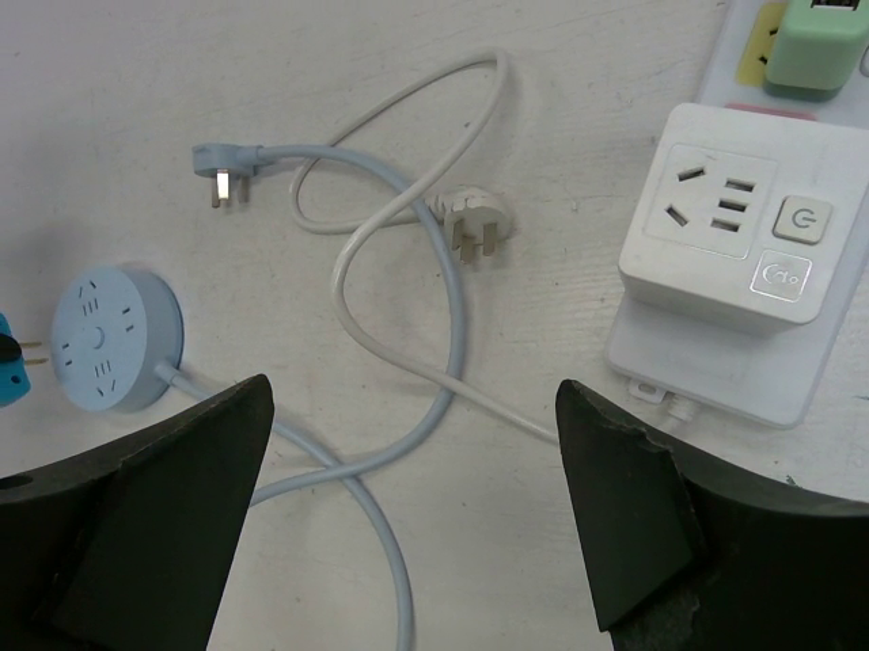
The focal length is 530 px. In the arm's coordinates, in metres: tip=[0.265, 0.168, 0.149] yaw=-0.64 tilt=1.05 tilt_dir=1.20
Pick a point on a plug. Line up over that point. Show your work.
Plug: at (478, 220)
Spot straight below the gripper: (532, 392)
Gap right in the picture ≈ -0.021 m
Gap up in the picture ≈ 0.085 m
Picture right, in the arm's axes = (cos(yaw), sin(yaw)) = (cos(-0.64), sin(-0.64)) = (0.802, -0.597)
Picture up, in the arm's axes = (-sin(yaw), cos(yaw)) = (0.597, 0.802)
Move = gap right × picture right + gap up × picture up = -0.021 × (0.802, -0.597) + 0.085 × (0.597, 0.802) = (0.034, 0.081) m
Goal = tip + move = (0.265, 0.168) + (0.034, 0.081) = (0.299, 0.249) m
Length of the move = √(0.034² + 0.081²) = 0.088 m
Lined up before moving (within 0.02 m)? 0.088 ≥ 0.02, so no
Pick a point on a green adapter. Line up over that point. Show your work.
Green adapter: at (822, 40)
Spot straight below the gripper: (532, 392)
Gap right in the picture ≈ 0.114 m
Gap up in the picture ≈ 0.115 m
Picture right, in the arm's axes = (cos(yaw), sin(yaw)) = (cos(-0.64), sin(-0.64)) = (0.802, -0.597)
Picture up, in the arm's axes = (-sin(yaw), cos(yaw)) = (0.597, 0.802)
Move = gap right × picture right + gap up × picture up = 0.114 × (0.802, -0.597) + 0.115 × (0.597, 0.802) = (0.160, 0.024) m
Goal = tip + move = (0.265, 0.168) + (0.160, 0.024) = (0.425, 0.192) m
Length of the move = √(0.160² + 0.024²) = 0.162 m
Lined up before moving (within 0.02 m)? 0.162 ≥ 0.02, so no
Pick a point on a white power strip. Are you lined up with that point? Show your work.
White power strip: at (743, 345)
Spot straight below the gripper: (532, 392)
Gap right in the picture ≈ 0.091 m
Gap up in the picture ≈ 0.019 m
Picture right, in the arm's axes = (cos(yaw), sin(yaw)) = (cos(-0.64), sin(-0.64)) = (0.802, -0.597)
Picture up, in the arm's axes = (-sin(yaw), cos(yaw)) = (0.597, 0.802)
Move = gap right × picture right + gap up × picture up = 0.091 × (0.802, -0.597) + 0.019 × (0.597, 0.802) = (0.084, -0.039) m
Goal = tip + move = (0.265, 0.168) + (0.084, -0.039) = (0.349, 0.129) m
Length of the move = √(0.084² + (-0.039)²) = 0.093 m
Lined up (within 0.02 m)? 0.093 ≥ 0.02, so no
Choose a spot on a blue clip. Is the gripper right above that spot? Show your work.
Blue clip: at (14, 376)
Spot straight below the gripper: (532, 392)
Gap right in the picture ≈ -0.319 m
Gap up in the picture ≈ 0.007 m
Picture right, in the arm's axes = (cos(yaw), sin(yaw)) = (cos(-0.64), sin(-0.64)) = (0.802, -0.597)
Picture up, in the arm's axes = (-sin(yaw), cos(yaw)) = (0.597, 0.802)
Move = gap right × picture right + gap up × picture up = -0.319 × (0.802, -0.597) + 0.007 × (0.597, 0.802) = (-0.252, 0.196) m
Goal = tip + move = (0.265, 0.168) + (-0.252, 0.196) = (0.013, 0.364) m
Length of the move = √((-0.252)² + 0.196²) = 0.319 m
Lined up (within 0.02 m)? 0.319 ≥ 0.02, so no
